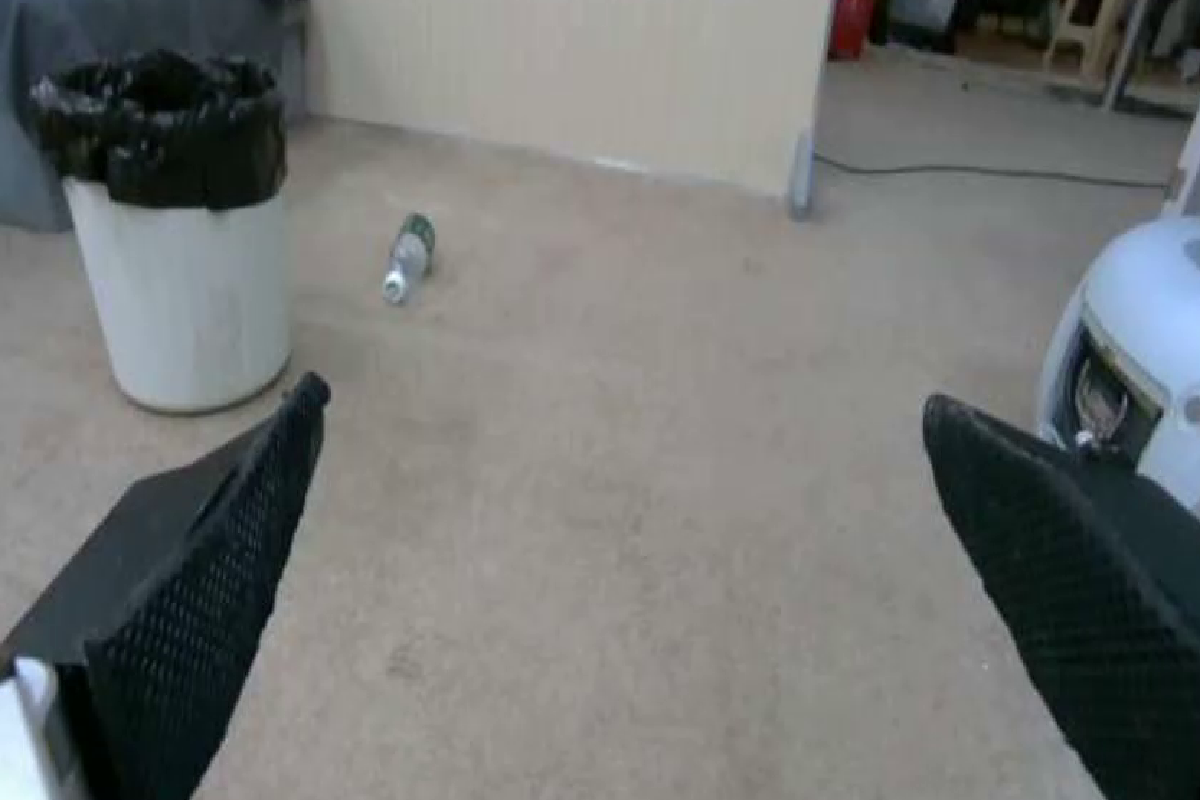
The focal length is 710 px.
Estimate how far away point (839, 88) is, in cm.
268.5
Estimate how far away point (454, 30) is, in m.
1.616
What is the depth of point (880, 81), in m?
2.891
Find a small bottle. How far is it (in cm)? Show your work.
Position in the image: (412, 254)
Endpoints: (399, 302), (423, 215)
Apparent span = sqrt((423 - 399)**2 + (302 - 215)**2) = 90 px
Real span ~ 13.8 cm
Depth = focal length * real span / apparent span = 710 * 13.8 / 90 = 108.9 cm
